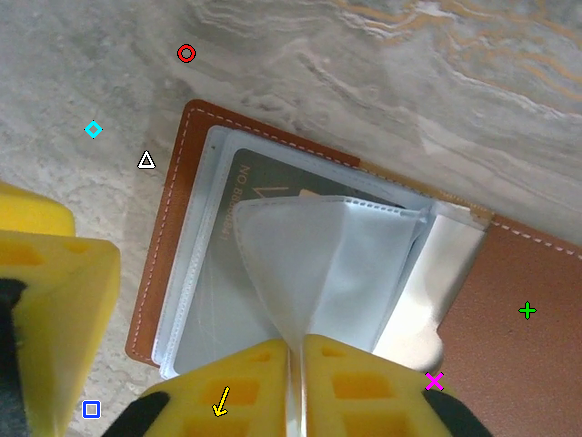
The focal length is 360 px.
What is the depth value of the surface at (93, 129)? The depth is 5.0 inches.
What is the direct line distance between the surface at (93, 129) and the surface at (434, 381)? About 5.2 inches, straight-line.
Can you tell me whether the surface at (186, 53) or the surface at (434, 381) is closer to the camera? the surface at (434, 381)
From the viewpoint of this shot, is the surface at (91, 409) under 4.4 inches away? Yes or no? no
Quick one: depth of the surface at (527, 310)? Maybe 4.5 inches.
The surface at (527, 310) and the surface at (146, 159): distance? Just about 5.5 inches.
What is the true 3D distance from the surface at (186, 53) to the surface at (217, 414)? Roughly 4.1 inches in a straight line.
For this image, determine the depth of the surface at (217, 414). Depth: 2.3 inches.
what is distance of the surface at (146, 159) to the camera Roughly 5.0 inches.
